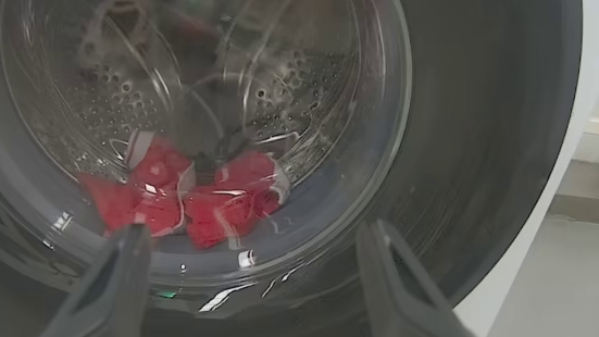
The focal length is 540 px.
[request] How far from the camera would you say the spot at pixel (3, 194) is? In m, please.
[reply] About 0.373 m
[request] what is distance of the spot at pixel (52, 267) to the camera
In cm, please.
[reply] About 38.6 cm
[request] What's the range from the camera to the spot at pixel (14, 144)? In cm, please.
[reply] About 38.6 cm
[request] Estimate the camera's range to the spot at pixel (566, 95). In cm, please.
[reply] About 33.2 cm
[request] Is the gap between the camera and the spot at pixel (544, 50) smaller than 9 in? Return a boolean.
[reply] False
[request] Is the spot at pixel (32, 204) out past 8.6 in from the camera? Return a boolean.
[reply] True
